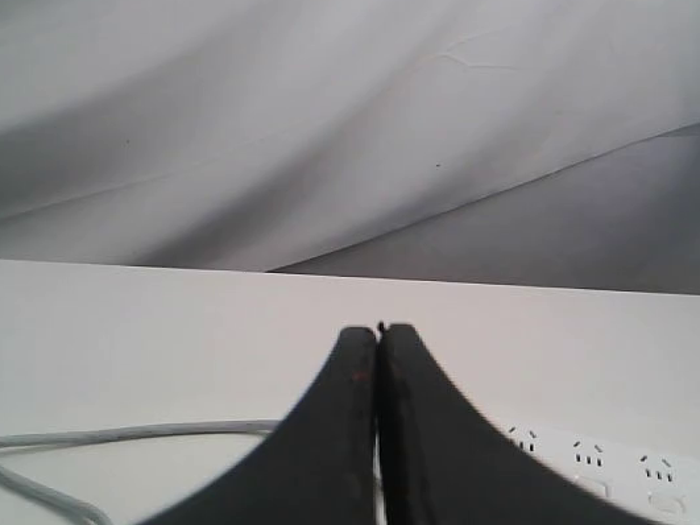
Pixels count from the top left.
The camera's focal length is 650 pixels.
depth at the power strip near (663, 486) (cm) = 39.3
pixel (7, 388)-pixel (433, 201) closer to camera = pixel (7, 388)
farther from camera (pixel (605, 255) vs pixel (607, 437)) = pixel (605, 255)
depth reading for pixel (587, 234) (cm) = 80.0
